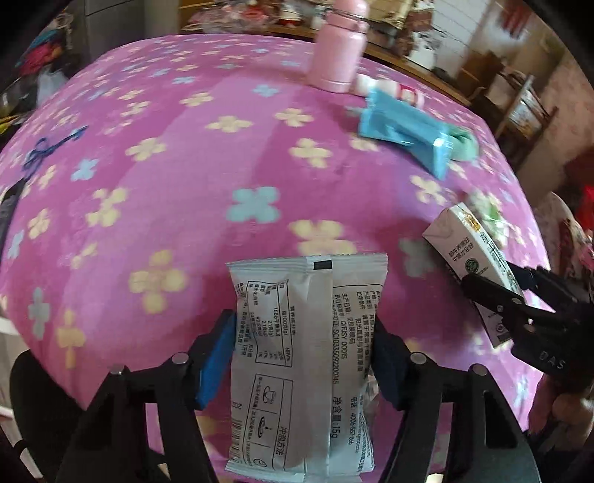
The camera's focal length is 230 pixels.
Which one is deeper in the image, the spot at (284, 235) or the spot at (425, 137)? Answer in a sentence.
Answer: That would be the spot at (425, 137).
Give the depth of the spot at (279, 143) relative to the camera. Give it in m. Tell me briefly.
Answer: 0.198m or so.
Which is nearer in depth, the spot at (329, 300) or the spot at (386, 220)? Tell me briefly.
Answer: the spot at (329, 300)
what is distance of the spot at (317, 374) to the camera
Give it in m. Tell me briefly.
Answer: Approximately 0.089m.
Estimate the distance between the camera and the spot at (260, 148). Give it in m. Answer in a sentence.
Answer: Its depth is about 0.191m.
